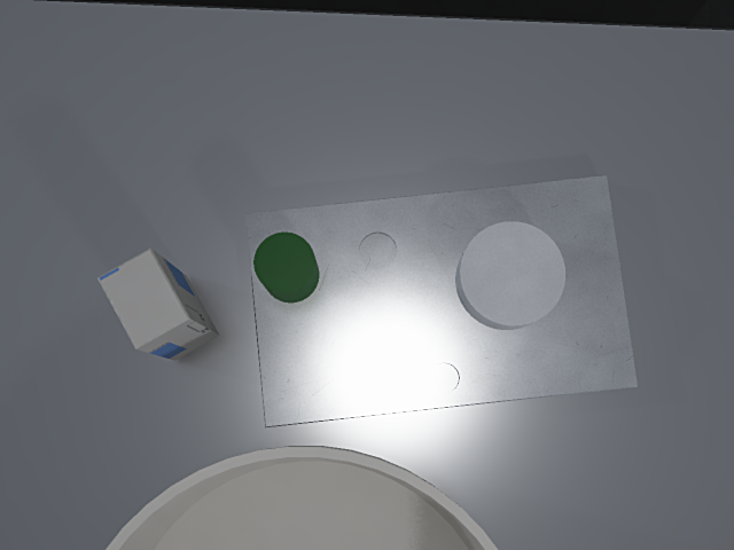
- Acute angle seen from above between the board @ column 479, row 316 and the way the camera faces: 83 deg
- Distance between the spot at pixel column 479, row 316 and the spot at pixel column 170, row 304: 14.7 cm
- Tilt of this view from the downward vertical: 8 deg
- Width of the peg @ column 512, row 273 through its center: 5.0 cm
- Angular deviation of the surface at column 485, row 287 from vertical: 90 deg
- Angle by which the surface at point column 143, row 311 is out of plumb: 90 deg
